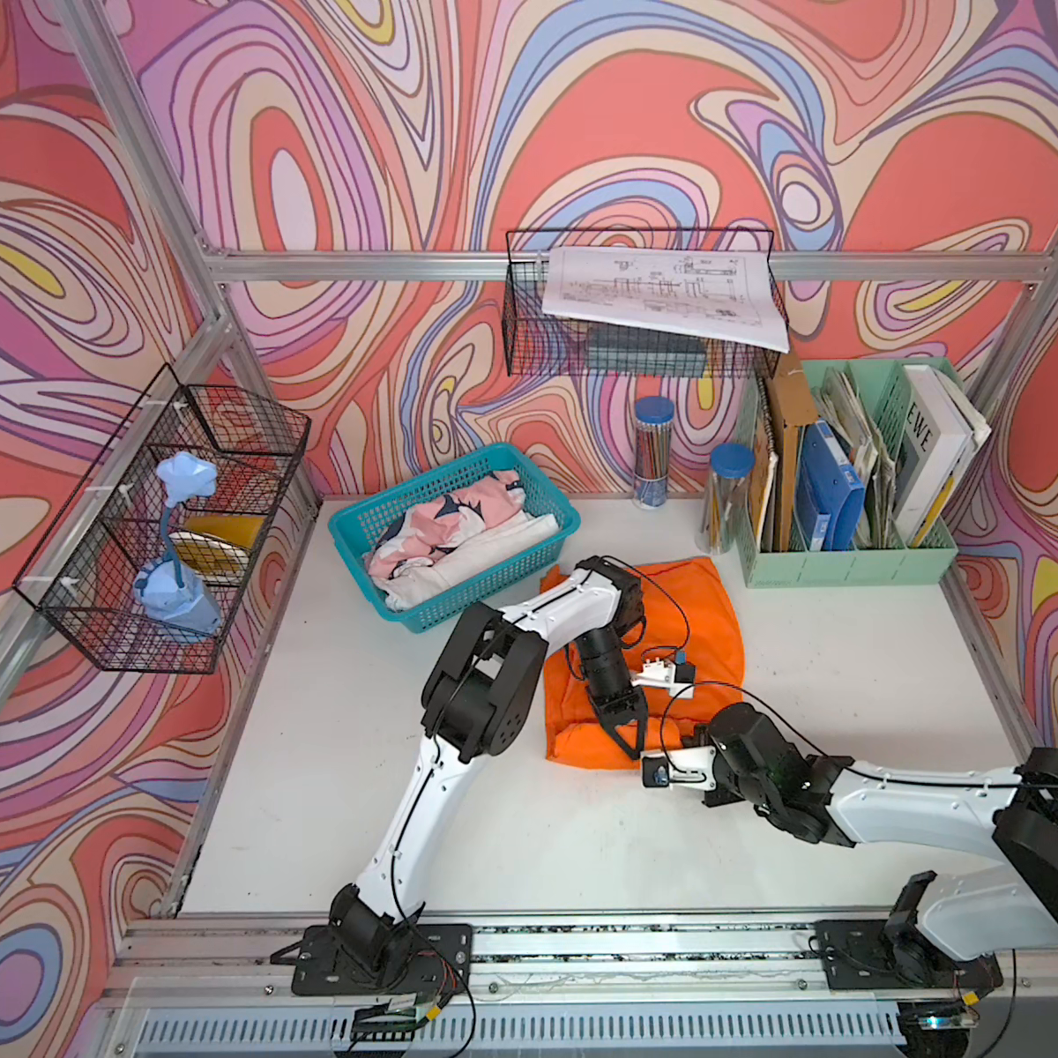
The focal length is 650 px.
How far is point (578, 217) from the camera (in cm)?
89.0
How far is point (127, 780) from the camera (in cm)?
78.3
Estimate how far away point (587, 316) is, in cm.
75.1
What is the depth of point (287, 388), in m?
1.072
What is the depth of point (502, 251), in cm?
87.7
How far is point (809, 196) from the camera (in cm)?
87.0
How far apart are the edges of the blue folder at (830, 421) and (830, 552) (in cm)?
20.3
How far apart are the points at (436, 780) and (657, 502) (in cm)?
70.9
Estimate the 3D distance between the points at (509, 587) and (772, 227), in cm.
66.3
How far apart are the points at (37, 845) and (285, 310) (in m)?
0.739
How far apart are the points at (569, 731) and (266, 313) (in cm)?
76.5
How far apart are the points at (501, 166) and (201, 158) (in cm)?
37.5
